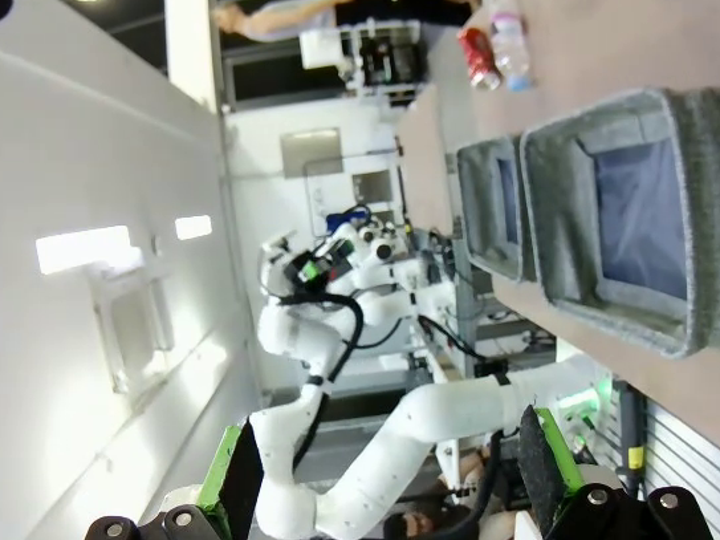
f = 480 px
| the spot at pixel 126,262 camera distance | 3.09 m |
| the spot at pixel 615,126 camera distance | 0.47 m |
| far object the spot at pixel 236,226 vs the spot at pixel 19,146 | The spot at pixel 236,226 |
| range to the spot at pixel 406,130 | 2.37 m |
